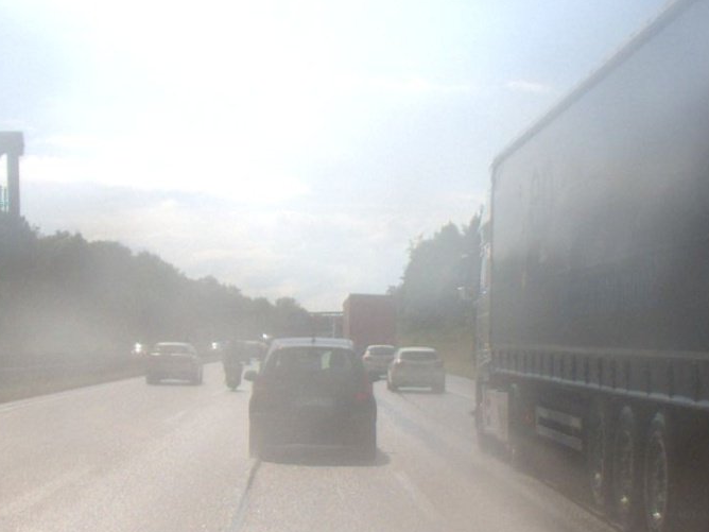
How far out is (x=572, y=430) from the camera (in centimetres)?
1826

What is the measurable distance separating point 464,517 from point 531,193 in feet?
18.6

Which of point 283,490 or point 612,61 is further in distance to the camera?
point 283,490

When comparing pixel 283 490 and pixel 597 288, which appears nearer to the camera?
pixel 597 288

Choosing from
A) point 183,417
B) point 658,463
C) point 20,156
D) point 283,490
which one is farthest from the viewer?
point 20,156

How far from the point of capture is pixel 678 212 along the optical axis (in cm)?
1266

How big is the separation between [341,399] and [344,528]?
7873 millimetres

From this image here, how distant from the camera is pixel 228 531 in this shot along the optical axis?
1430 centimetres

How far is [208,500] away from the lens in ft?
55.6

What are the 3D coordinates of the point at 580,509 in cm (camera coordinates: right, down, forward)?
(222, 227, 1681)

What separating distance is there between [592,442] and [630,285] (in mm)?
2792

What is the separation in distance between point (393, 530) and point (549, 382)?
449cm

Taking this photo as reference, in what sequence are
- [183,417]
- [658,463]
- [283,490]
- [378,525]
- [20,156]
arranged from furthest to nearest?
[20,156], [183,417], [283,490], [378,525], [658,463]

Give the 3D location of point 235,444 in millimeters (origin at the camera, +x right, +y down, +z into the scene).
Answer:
(-1867, 2655, 26667)

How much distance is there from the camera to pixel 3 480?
1932 cm

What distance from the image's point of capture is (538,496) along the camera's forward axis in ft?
59.8

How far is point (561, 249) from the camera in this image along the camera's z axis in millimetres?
18015

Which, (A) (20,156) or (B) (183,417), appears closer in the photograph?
(B) (183,417)

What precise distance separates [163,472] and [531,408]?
14.8ft

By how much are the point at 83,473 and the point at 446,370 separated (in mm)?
36179

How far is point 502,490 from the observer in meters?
18.4

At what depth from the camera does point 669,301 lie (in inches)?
500

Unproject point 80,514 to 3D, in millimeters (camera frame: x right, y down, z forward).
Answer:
(-2507, 2168, 15582)
